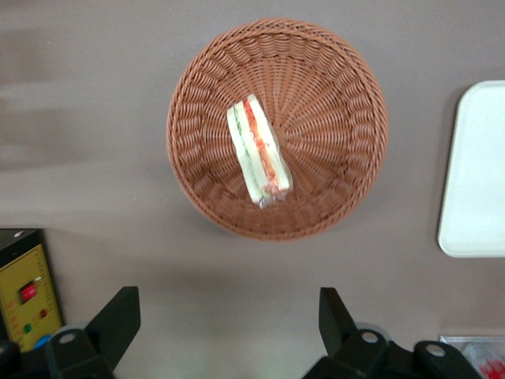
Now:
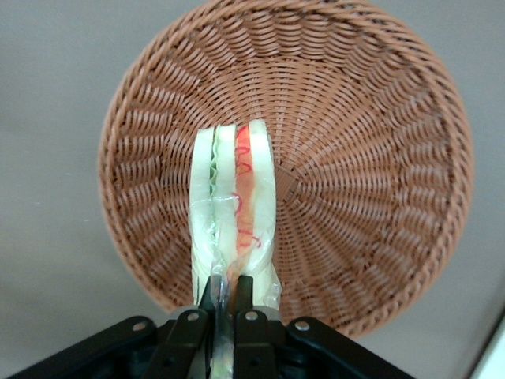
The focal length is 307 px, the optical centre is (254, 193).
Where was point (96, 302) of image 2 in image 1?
[187, 249]
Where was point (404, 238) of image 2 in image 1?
[360, 146]
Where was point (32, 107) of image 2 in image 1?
[116, 140]
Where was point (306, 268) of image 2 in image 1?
[309, 184]
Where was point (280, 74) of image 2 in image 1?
[255, 71]
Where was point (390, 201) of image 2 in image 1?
[347, 126]
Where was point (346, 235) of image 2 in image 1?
[326, 155]
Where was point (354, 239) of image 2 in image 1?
[332, 156]
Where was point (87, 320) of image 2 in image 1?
[186, 263]
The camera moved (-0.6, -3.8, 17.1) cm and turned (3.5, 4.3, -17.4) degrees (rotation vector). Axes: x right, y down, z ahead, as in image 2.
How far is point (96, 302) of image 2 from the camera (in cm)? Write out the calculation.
Match in image 1: (187, 249)
Lens distortion: small
Corrected for the turn = (187, 249) rotated by (-3.5, -4.3, 17.4) degrees = (145, 243)
Parallax in y = 243 − 302 = -59 px
Pixels from centre = 243 − 193 = 50 px
Depth = (focal length × move down − pixels from centre × move ahead) ÷ parallax = (307 × (-3.8) − 50 × 17.1) ÷ (-59) = (-1166.6 − 855) ÷ (-59) = -2021.6 ÷ (-59) = 34.3 cm
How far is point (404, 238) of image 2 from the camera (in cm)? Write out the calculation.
Match in image 1: (360, 146)
Lens distortion: small
Corrected for the turn = (360, 146) rotated by (-3.5, -4.3, 17.4) degrees = (341, 195)
Parallax in x = 341 − 404 = -63 px
Pixels from centre = 341 − 254 = 87 px
Depth = (focal length × move right − pixels from centre × move ahead) ÷ parallax = (307 × (-0.6) − 87 × 17.1) ÷ (-63) = (-184.2 − 1487.7) ÷ (-63) = -1671.9 ÷ (-63) = 26.5 cm
